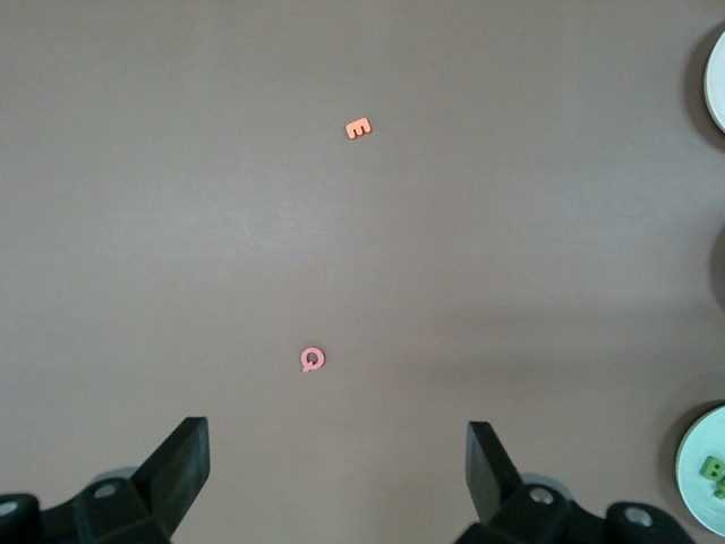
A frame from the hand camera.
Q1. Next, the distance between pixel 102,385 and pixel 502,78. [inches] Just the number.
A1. 28.8

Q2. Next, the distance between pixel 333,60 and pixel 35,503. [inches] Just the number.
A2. 24.8

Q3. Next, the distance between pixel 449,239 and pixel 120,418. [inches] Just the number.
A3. 21.7

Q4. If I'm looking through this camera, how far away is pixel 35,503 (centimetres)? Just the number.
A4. 10.1

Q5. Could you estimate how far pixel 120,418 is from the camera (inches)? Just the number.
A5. 25.5

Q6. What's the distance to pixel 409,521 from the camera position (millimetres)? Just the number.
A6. 643

